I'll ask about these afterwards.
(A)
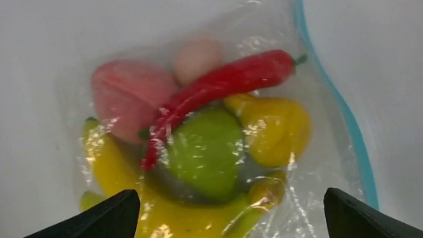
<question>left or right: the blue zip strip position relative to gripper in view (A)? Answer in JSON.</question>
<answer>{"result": "right"}</answer>
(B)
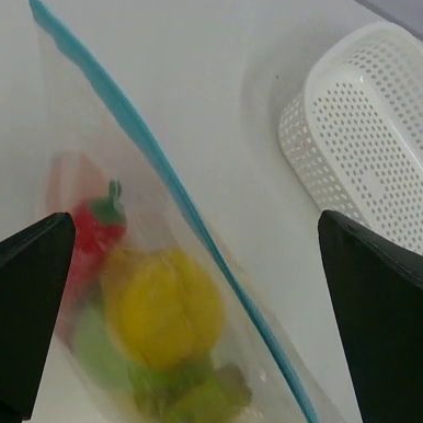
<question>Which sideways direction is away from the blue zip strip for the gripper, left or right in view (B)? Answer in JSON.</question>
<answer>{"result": "right"}</answer>
